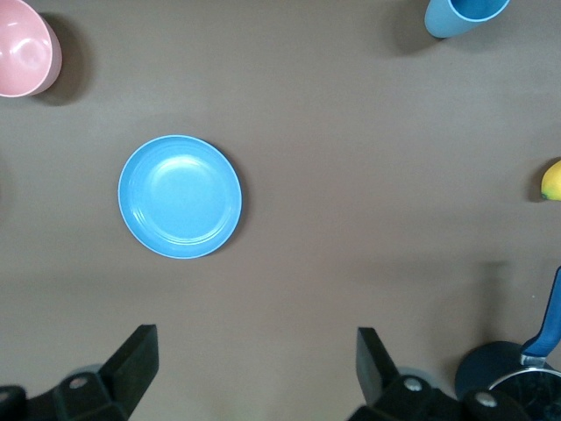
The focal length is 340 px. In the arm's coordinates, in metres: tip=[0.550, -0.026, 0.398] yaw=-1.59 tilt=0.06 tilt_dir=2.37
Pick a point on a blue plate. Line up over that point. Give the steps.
Blue plate: at (180, 192)
Going straight down, the gripper lands at: (284, 208)
Gap right in the image ≈ -0.170 m
Gap up in the image ≈ 0.029 m
Image right, in the arm's axes = (cos(yaw), sin(yaw)) = (cos(-1.59), sin(-1.59)) = (-0.019, -1.000)
Image up, in the arm's axes = (-sin(yaw), cos(yaw)) = (1.000, -0.019)
Move = gap right × image right + gap up × image up = -0.170 × (-0.019, -1.000) + 0.029 × (1.000, -0.019) = (0.032, 0.169) m
Goal = tip + move = (0.550, -0.026) + (0.032, 0.169) = (0.582, 0.143) m
Length of the move = √(0.032² + 0.169²) = 0.172 m
Lined up before moving (within 0.02 m)? 0.172 ≥ 0.02, so no
